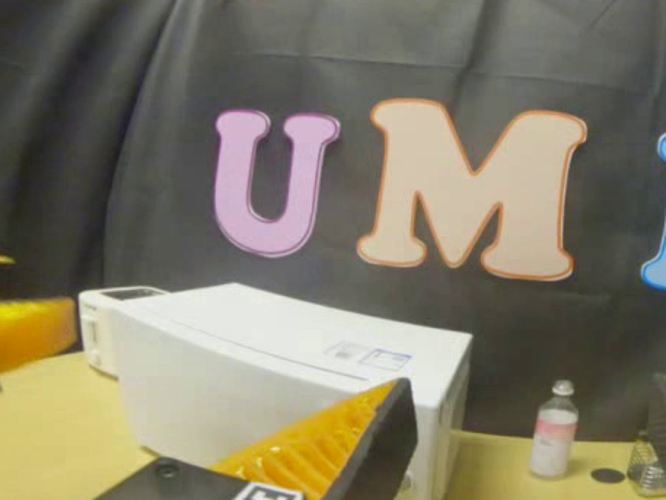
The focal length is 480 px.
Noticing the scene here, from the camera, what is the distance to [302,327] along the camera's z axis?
25.77 inches

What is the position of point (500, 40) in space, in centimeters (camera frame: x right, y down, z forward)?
(27.1, -42.0, 70.8)

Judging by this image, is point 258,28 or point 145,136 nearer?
point 258,28

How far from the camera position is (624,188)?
0.634 meters

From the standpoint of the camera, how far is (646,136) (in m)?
0.608

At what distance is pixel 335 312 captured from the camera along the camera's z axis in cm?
75.8

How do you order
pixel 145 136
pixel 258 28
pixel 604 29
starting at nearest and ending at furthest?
pixel 604 29 < pixel 258 28 < pixel 145 136

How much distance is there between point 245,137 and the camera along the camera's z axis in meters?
0.918

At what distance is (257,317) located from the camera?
67.3 cm

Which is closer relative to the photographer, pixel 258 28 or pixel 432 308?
pixel 432 308

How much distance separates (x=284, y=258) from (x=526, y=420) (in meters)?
0.551

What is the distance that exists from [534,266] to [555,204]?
121mm

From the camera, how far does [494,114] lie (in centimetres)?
71.8

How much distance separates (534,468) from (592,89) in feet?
2.355

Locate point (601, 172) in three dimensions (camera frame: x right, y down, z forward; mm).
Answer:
(425, -138, 648)

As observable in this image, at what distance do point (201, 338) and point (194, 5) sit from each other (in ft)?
3.020

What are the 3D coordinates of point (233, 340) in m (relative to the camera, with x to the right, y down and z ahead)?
(-0.128, 0.122, 0.556)

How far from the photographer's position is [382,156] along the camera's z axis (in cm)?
80.9

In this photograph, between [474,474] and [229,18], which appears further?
[229,18]

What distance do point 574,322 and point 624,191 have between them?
26.5 centimetres

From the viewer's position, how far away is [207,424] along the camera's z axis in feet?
1.807

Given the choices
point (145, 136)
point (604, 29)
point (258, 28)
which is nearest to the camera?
point (604, 29)

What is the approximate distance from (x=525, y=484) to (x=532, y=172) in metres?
0.572
